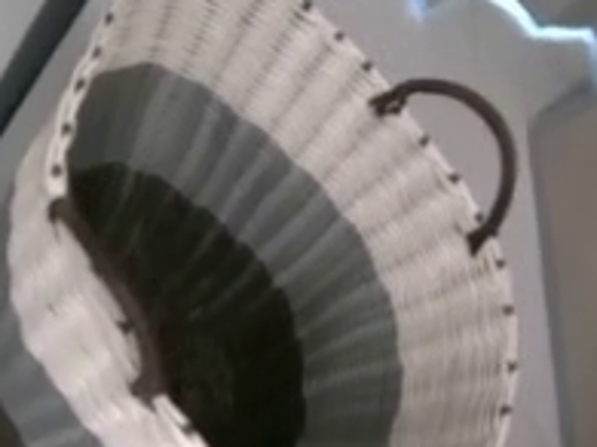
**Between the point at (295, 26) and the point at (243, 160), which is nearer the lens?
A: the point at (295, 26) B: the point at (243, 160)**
A

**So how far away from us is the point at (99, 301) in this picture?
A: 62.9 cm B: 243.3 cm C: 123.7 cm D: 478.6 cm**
A

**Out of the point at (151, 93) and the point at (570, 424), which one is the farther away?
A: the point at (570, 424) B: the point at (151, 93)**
A

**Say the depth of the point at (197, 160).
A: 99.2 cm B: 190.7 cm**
A

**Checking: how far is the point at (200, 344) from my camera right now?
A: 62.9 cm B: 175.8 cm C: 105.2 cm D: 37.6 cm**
C

